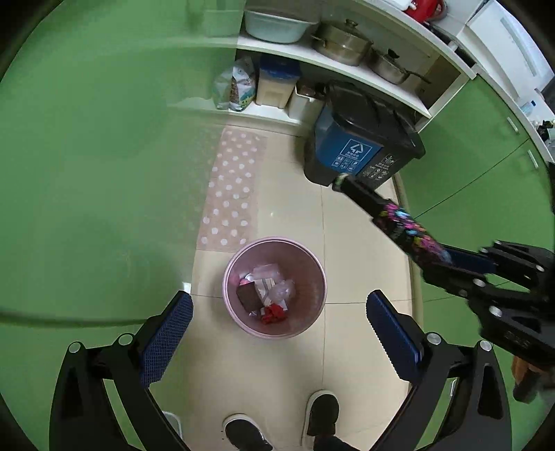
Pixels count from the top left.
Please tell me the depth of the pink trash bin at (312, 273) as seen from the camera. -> 0.467 meters
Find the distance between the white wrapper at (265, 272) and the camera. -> 0.599 meters
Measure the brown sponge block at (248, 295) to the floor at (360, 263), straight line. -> 0.495 meters
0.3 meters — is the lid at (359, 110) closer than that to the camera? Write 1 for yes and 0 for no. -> 0
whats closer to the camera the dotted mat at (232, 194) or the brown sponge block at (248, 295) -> the brown sponge block
